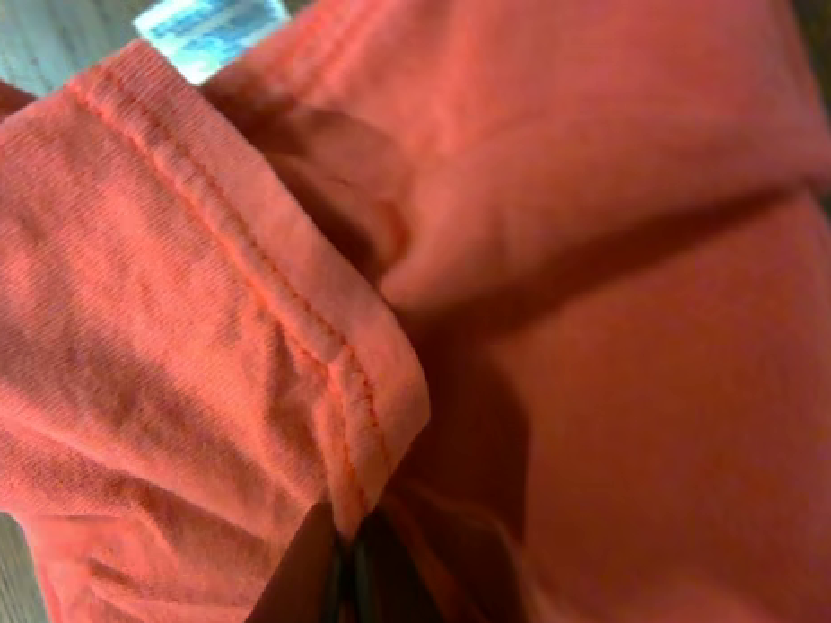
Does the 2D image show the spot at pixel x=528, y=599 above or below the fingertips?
below
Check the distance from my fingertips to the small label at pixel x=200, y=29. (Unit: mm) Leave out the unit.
104
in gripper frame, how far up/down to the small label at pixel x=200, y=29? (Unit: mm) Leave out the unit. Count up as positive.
76
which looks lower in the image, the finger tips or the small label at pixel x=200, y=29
the finger tips
